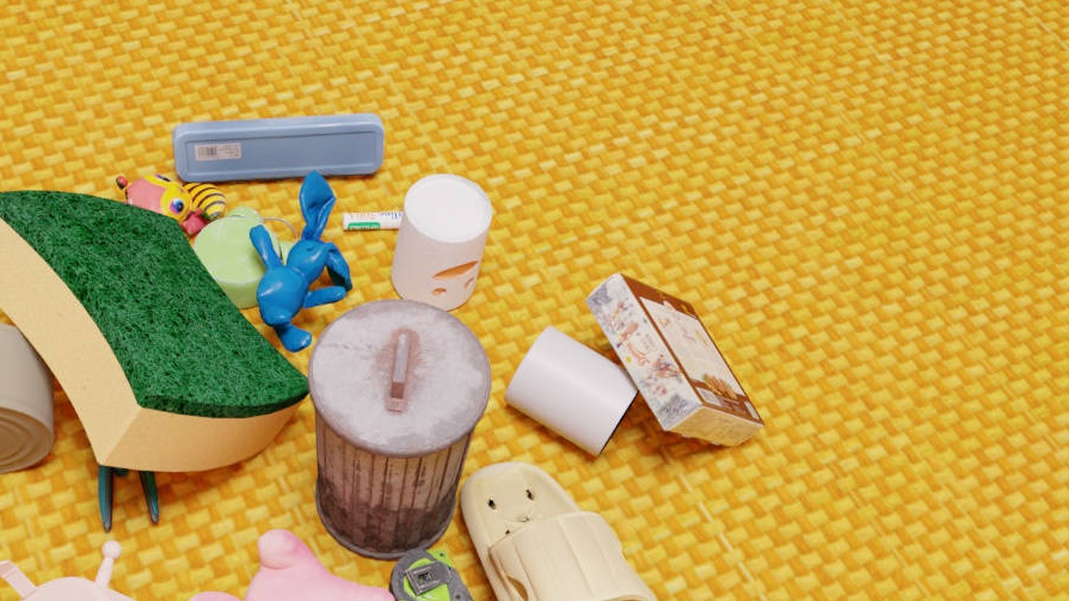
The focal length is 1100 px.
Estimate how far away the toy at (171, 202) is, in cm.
104.7
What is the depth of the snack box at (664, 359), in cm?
97.1
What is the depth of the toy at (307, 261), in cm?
97.4
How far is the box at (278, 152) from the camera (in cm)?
109.5
